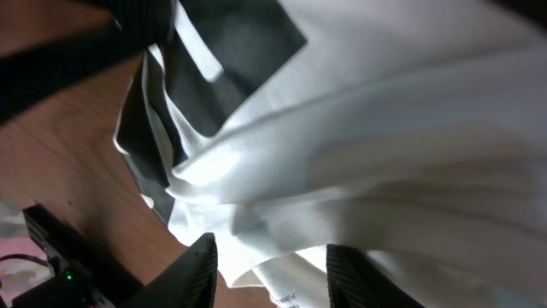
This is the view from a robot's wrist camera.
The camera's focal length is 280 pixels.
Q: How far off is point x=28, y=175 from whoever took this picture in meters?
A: Around 0.439 m.
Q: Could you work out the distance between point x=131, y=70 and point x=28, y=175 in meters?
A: Around 0.373 m.
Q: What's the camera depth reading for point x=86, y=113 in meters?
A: Around 0.275 m.
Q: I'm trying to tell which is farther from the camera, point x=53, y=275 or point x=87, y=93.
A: Point x=53, y=275.
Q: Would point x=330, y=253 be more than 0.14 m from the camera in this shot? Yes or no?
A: No.
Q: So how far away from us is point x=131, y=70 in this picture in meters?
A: Around 0.214 m.
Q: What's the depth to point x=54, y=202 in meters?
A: Around 0.405 m.
